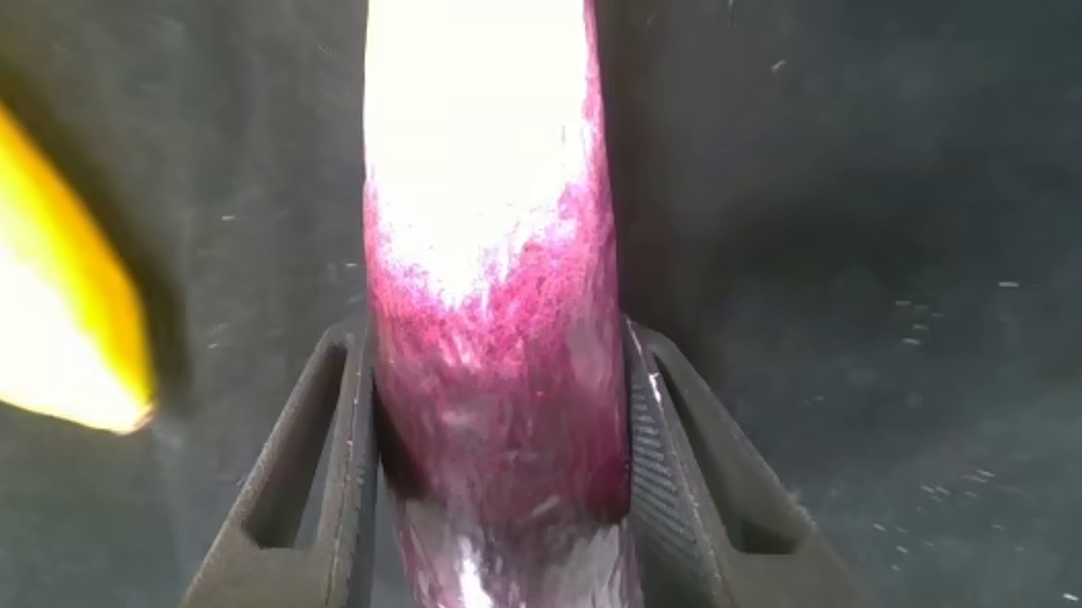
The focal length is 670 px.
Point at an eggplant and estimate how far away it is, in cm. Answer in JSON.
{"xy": [491, 304], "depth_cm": 9.2}
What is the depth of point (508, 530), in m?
0.105
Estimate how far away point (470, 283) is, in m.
0.091
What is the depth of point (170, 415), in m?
0.148
